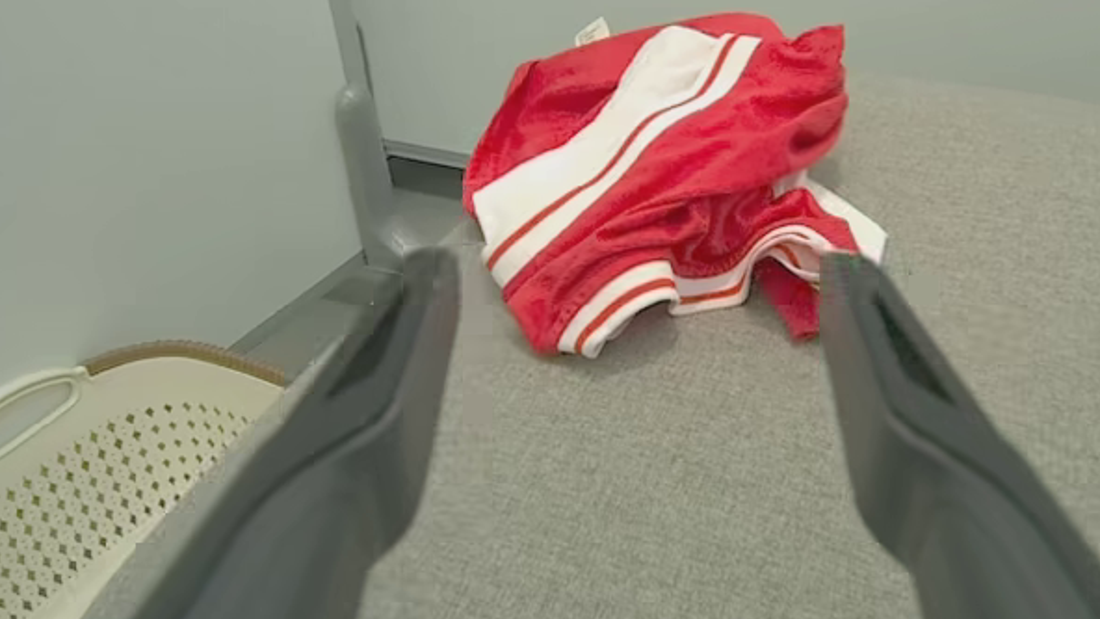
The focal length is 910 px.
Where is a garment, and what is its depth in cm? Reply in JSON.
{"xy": [667, 177], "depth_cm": 33.8}
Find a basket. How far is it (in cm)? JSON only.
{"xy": [47, 502], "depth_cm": 63.2}
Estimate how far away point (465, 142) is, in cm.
106.4
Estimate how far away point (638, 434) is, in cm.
29.0
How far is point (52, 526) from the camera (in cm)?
63.5
